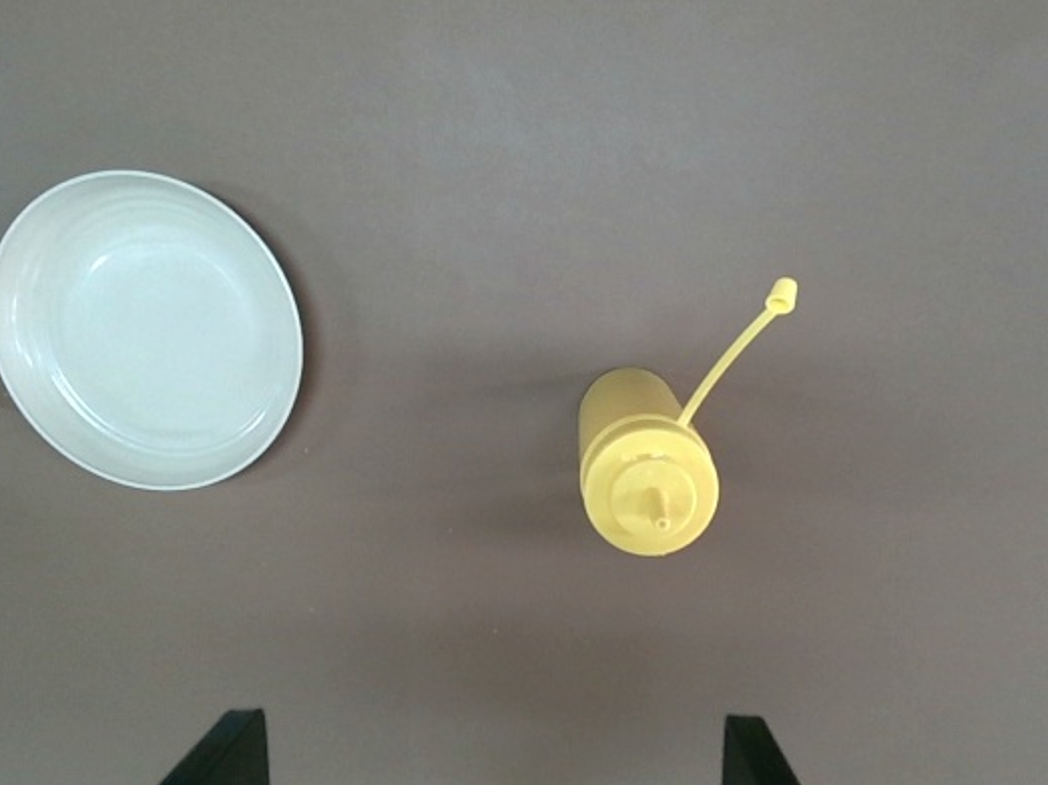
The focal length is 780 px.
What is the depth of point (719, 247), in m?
0.48
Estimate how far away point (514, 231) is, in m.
0.48
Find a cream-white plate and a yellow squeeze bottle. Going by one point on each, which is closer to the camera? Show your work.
Cream-white plate: pixel (143, 326), depth ≈ 49.8 cm
Yellow squeeze bottle: pixel (649, 476), depth ≈ 34.9 cm
Depths: 34.9 < 49.8
Closer: yellow squeeze bottle
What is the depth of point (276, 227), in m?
0.48
